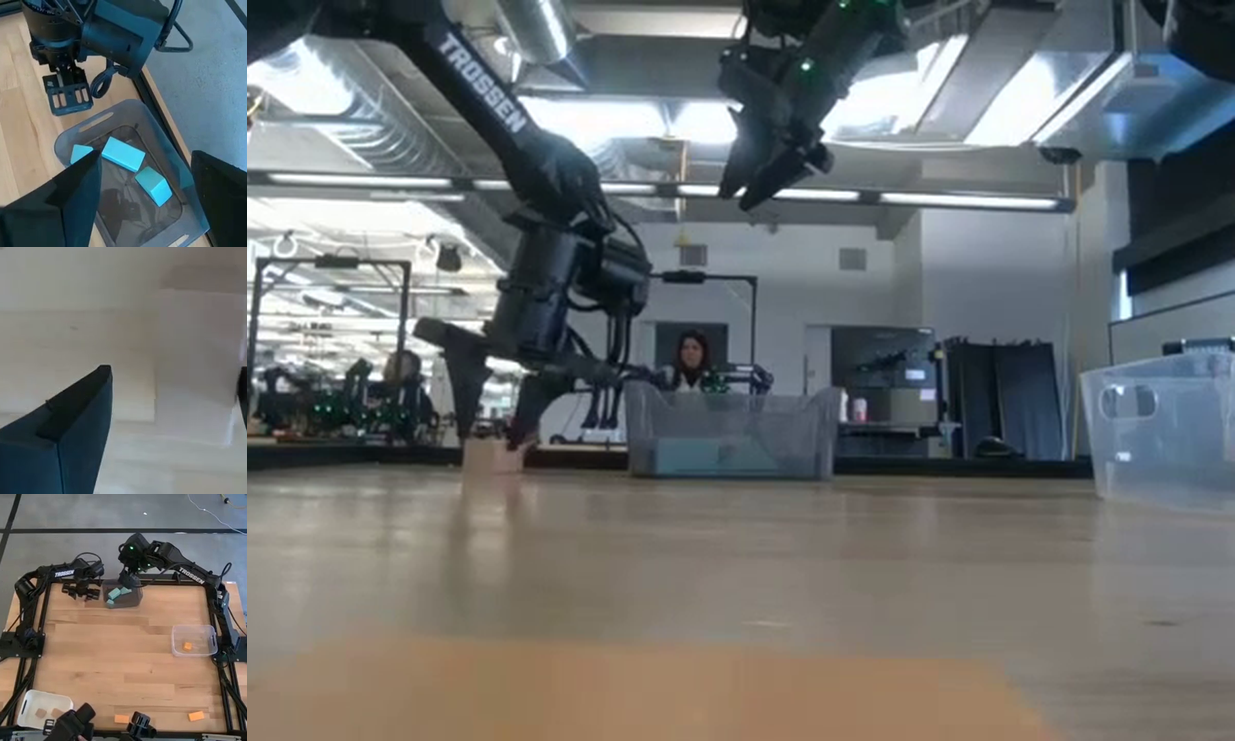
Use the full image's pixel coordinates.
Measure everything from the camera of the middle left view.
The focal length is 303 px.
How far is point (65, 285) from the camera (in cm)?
13.7
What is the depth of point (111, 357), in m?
0.148
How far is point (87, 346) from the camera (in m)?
0.148
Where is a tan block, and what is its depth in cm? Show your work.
Pixel: (198, 362)
Edge pixels: (156, 362), (238, 370)
Apparent size = √((238 - 156)² + (370 - 362)²) = 82 px
True size ≈ 2.9 cm
Depth = focal length × true size / apparent size = 303 × 2.9 / 82 = 10.7 cm
